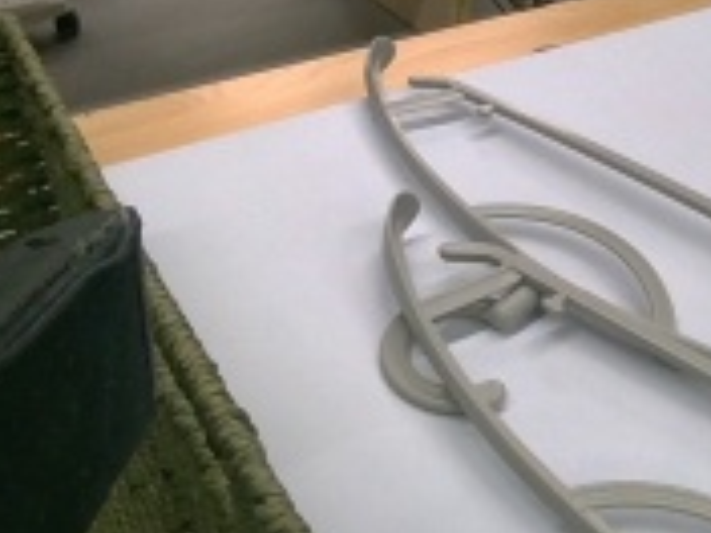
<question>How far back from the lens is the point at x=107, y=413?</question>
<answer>approximately 88mm</answer>
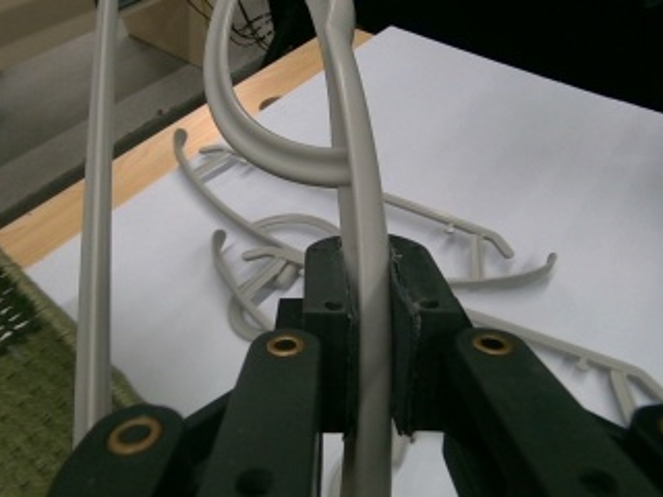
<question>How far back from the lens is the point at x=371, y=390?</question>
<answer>approximately 86mm</answer>
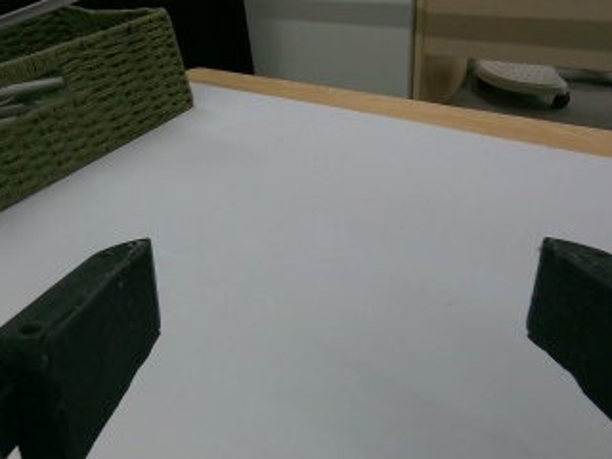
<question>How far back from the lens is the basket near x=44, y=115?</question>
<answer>approximately 410mm</answer>
